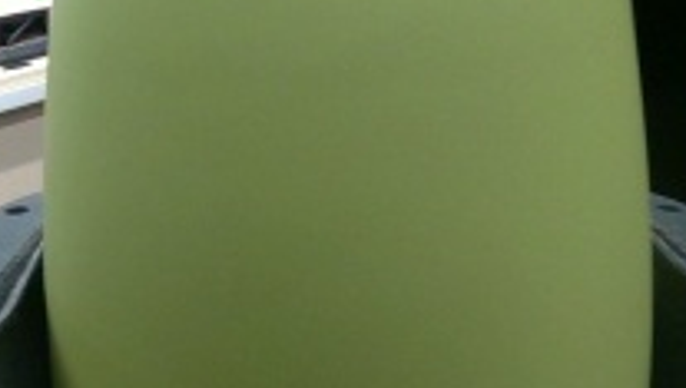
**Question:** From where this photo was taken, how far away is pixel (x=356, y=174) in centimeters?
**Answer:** 5.9 cm.

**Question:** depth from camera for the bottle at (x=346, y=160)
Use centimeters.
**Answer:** 5.9 cm.

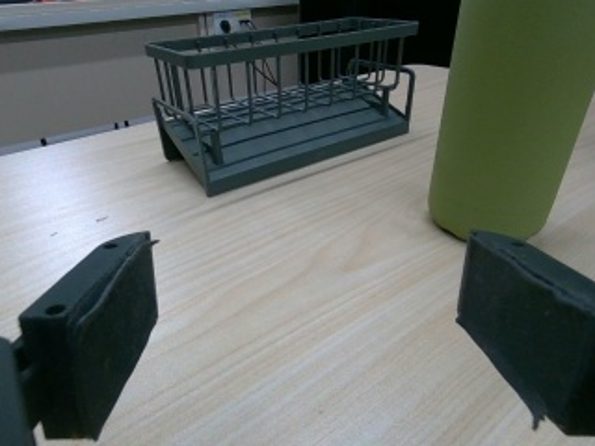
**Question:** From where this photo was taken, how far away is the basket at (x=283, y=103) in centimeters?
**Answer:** 40.0 cm.

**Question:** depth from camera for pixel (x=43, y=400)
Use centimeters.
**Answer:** 6.2 cm.

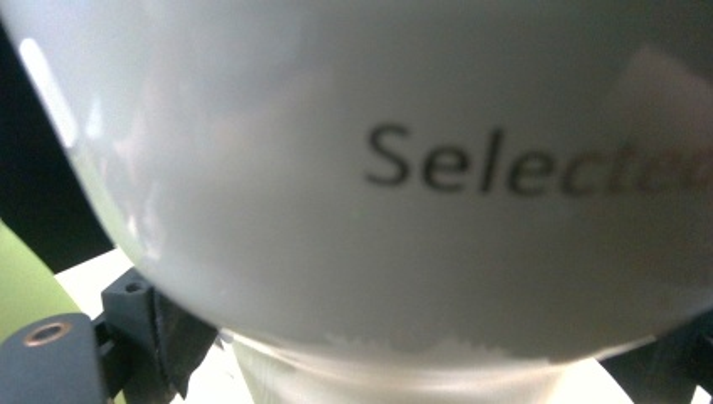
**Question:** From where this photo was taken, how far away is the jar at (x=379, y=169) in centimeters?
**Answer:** 4.5 cm.

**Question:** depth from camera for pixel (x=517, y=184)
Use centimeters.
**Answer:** 4.5 cm.

